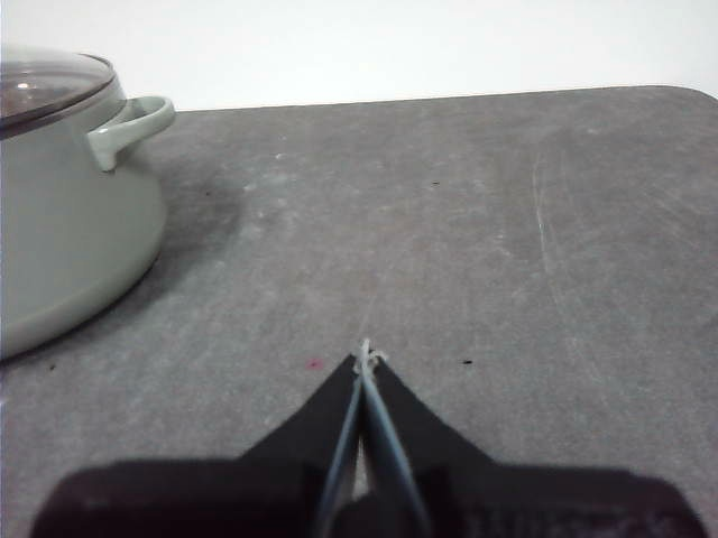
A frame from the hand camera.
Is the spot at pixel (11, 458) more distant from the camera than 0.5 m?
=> no
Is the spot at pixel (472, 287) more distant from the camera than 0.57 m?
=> no
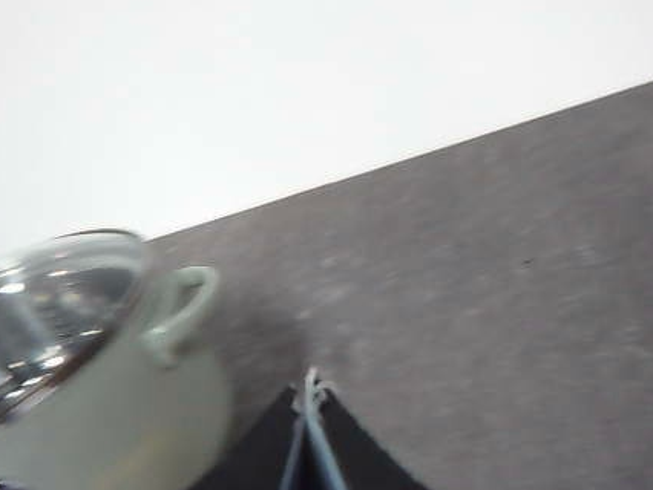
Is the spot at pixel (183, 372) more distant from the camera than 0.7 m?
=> no
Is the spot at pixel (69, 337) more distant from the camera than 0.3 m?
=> yes
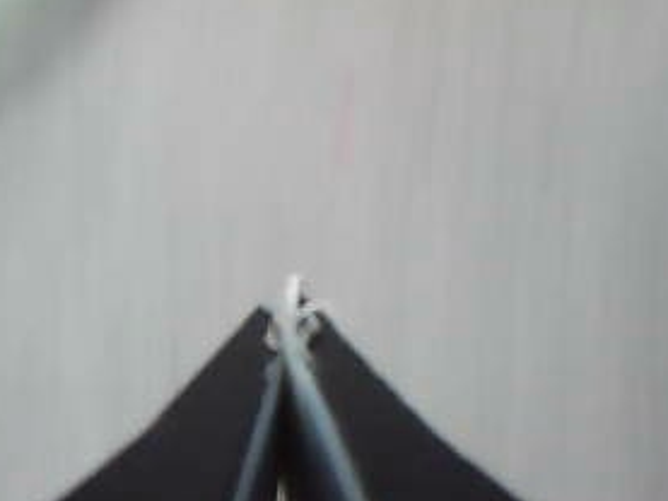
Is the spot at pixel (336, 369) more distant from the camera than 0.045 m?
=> yes
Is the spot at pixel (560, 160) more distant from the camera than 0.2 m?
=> yes
